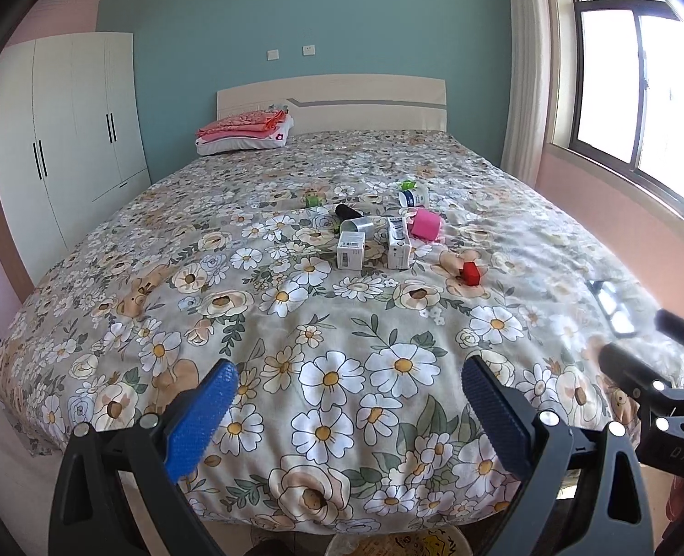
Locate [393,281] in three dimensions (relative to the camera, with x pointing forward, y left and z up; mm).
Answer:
(435, -81, -6)

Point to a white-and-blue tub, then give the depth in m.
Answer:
[412,194], 0.654 m

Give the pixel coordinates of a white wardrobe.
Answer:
[69, 130]

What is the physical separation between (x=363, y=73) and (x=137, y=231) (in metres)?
1.844

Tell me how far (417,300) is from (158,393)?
37.3 cm

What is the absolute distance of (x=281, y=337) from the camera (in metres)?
0.342

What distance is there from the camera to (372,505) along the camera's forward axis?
20.5cm

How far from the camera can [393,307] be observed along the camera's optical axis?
38.6 cm

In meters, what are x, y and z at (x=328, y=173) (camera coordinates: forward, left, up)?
(1.024, 0.053, 0.403)

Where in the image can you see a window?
[642,83]

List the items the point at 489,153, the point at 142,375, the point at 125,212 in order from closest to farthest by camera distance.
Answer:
1. the point at 142,375
2. the point at 125,212
3. the point at 489,153

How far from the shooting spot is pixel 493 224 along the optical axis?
60.6cm

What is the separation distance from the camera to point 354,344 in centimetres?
33.2

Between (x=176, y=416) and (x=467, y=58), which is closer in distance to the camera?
(x=176, y=416)

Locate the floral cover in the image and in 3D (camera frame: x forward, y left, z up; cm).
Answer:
(348,326), at (35.8, -0.9, -6.3)

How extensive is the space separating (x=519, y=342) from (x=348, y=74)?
2086mm

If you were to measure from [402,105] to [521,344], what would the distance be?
6.578ft

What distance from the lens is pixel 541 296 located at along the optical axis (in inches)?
14.93

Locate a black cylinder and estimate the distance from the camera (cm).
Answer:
(347, 212), 61.6 cm

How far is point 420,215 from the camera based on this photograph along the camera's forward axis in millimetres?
549

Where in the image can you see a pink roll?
(424,225)

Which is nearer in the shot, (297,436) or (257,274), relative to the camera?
(297,436)

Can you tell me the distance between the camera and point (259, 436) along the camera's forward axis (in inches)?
9.35
